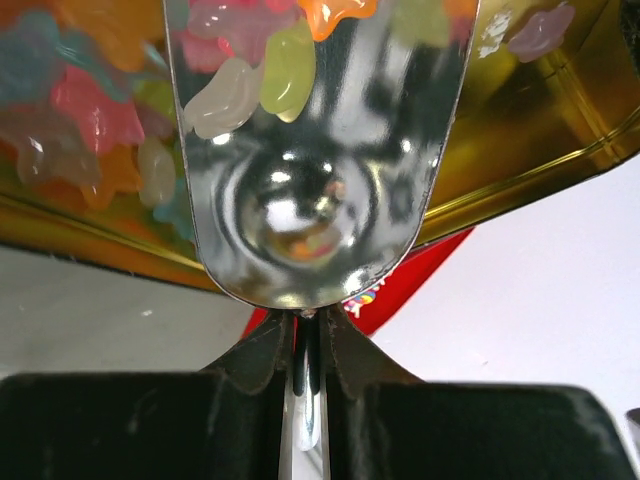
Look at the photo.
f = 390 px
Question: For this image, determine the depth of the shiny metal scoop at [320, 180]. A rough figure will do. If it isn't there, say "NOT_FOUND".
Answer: I'd estimate 5 inches.

